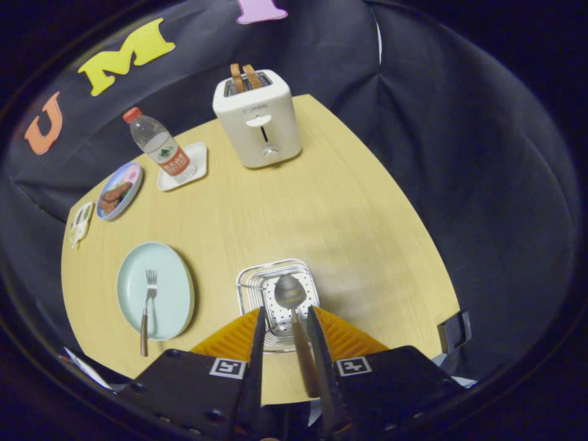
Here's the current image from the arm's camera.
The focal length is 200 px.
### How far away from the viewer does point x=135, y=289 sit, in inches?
10.5 inches

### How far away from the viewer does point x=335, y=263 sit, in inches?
10.7 inches

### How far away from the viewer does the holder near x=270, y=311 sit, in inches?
9.3 inches

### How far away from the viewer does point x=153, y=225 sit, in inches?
13.4 inches

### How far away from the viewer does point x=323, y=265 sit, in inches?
10.7 inches

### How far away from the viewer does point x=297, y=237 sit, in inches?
11.7 inches

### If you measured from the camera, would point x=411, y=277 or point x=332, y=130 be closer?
point x=411, y=277

